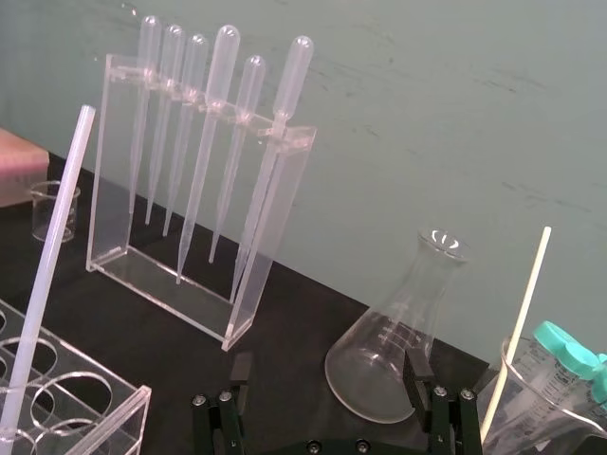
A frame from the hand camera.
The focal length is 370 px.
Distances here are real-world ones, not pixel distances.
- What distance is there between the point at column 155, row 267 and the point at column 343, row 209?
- 38.3 centimeters
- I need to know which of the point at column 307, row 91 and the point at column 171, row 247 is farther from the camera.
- The point at column 307, row 91
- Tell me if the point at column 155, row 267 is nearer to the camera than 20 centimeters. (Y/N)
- N
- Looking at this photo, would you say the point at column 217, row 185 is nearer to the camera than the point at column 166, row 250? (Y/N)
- N
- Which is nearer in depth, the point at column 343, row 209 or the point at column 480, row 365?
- The point at column 480, row 365
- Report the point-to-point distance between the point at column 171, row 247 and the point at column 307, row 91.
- 37.3 centimeters
